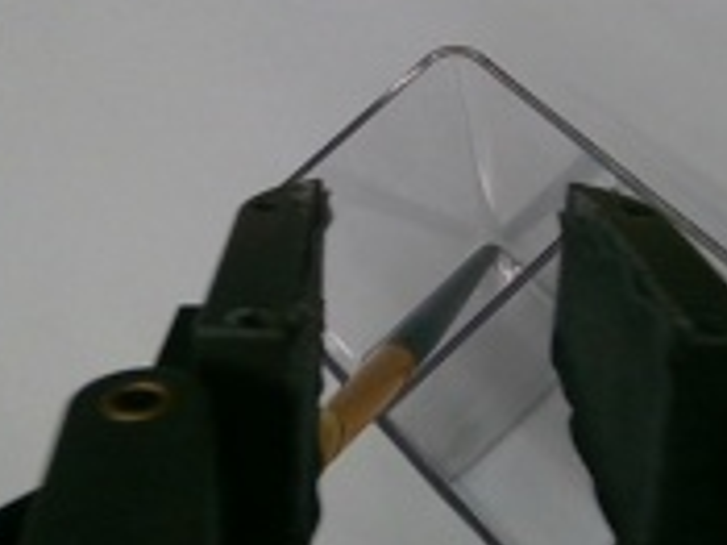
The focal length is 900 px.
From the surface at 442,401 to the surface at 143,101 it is 0.15 meters.
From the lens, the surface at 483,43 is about 0.29 meters away.
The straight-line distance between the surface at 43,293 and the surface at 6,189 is 0.04 meters.
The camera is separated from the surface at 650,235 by 0.09 meters.
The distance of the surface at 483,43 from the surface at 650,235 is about 0.21 meters.
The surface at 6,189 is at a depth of 0.31 meters.
